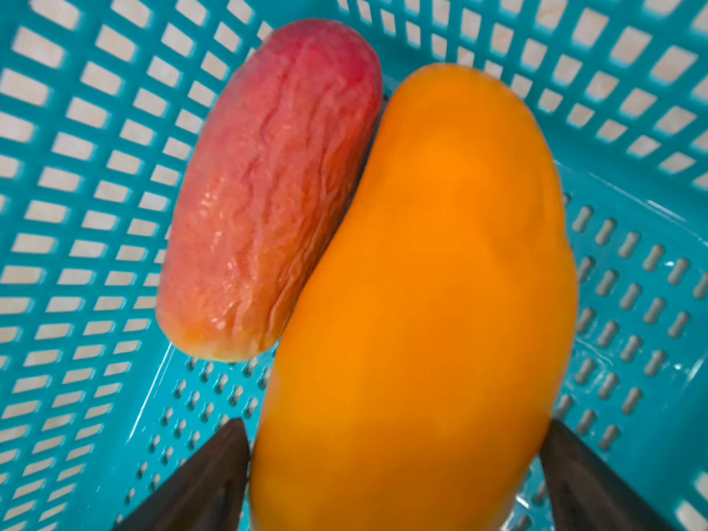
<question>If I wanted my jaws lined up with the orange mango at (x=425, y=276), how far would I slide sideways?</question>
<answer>right by 5mm</answer>
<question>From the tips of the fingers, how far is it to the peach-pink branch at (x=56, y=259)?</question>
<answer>no peach-pink branch in this image</answer>
